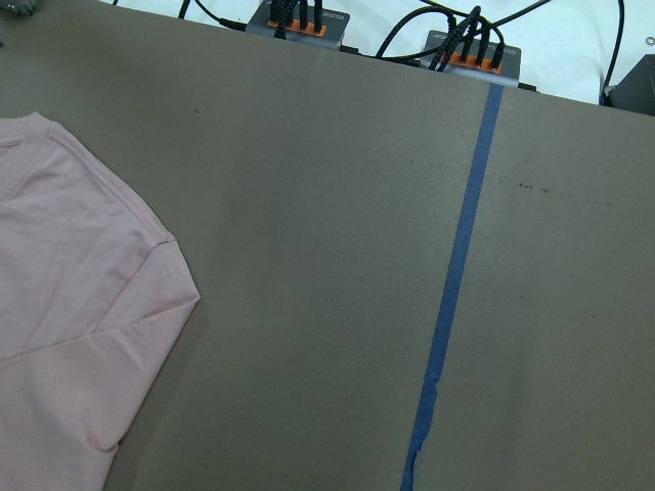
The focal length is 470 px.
closer one? the spot at pixel (380, 402) / the spot at pixel (213, 126)
the spot at pixel (380, 402)
Which is further into the scene, the spot at pixel (384, 256) or the spot at pixel (503, 21)?
the spot at pixel (503, 21)
What distance is the spot at pixel (443, 431) from the camera at in inches?
12 in
Work out how far the spot at pixel (596, 106) is from the camera's viewpoint. (Unit: inches)
14 in
Give an estimate of the distance between the spot at pixel (483, 203) and the spot at pixel (380, 402). (Unit: inches)
6 in
